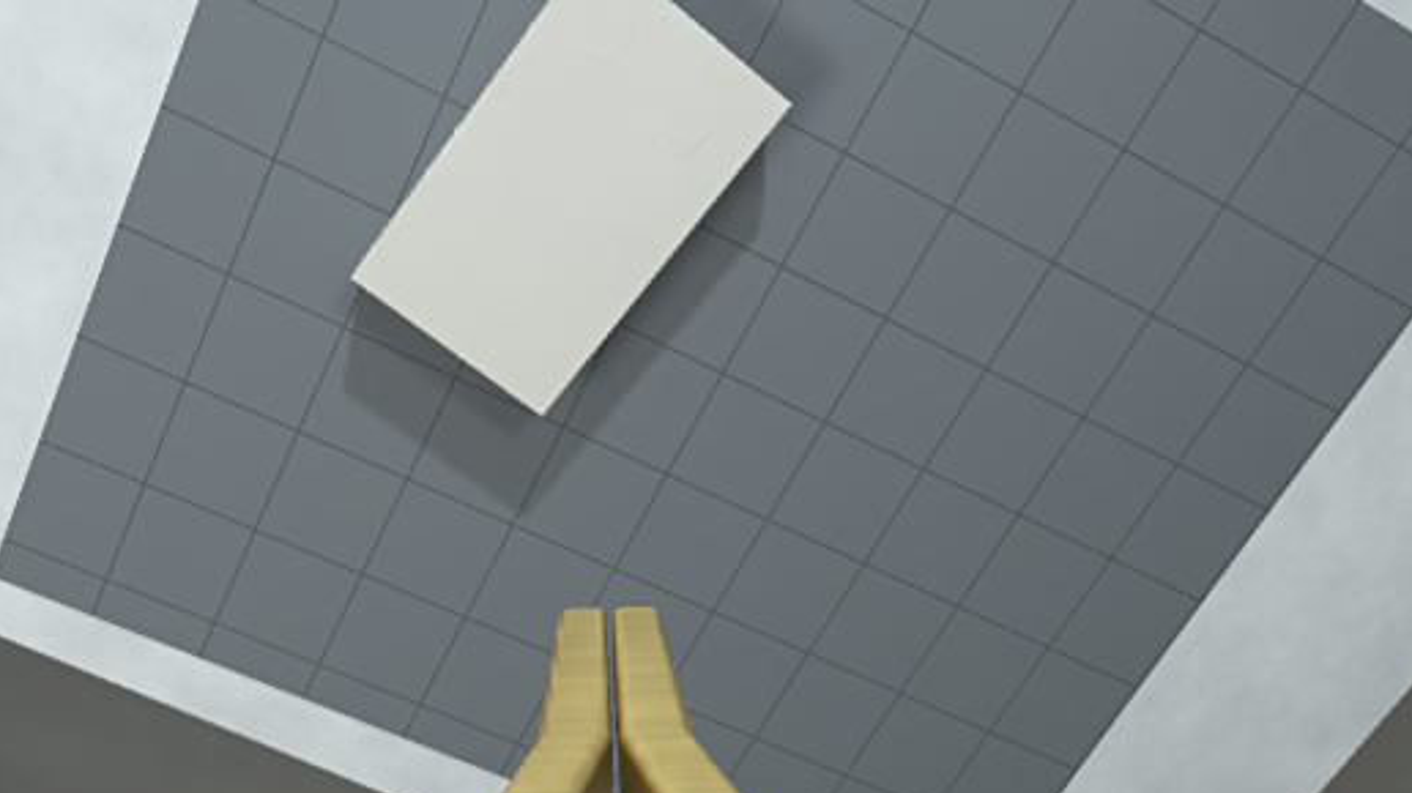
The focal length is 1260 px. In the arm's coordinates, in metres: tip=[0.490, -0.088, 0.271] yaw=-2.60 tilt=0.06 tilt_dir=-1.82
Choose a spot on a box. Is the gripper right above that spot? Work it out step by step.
Box: pixel (567, 190)
Spot straight below the gripper: (553, 249)
Gap right in the picture ~ 0.005 m
Gap up in the picture ~ 0.018 m
Picture right, in the arm's axes = (cos(yaw), sin(yaw)) = (cos(-2.60), sin(-2.60)) = (-0.857, -0.516)
Picture up, in the arm's axes = (-sin(yaw), cos(yaw)) = (0.516, -0.857)
Move = gap right * picture right + gap up * picture up = 0.005 * (-0.857, -0.516) + 0.018 * (0.516, -0.857) = (0.005, -0.018) m
Goal = tip + move = (0.490, -0.088) + (0.005, -0.018) = (0.495, -0.106) m
Length of the move = sqrt(0.005**2 + (-0.018)**2) = 0.019 m
Lined up (within 0.02 m)? 0.019 < 0.02, so yes
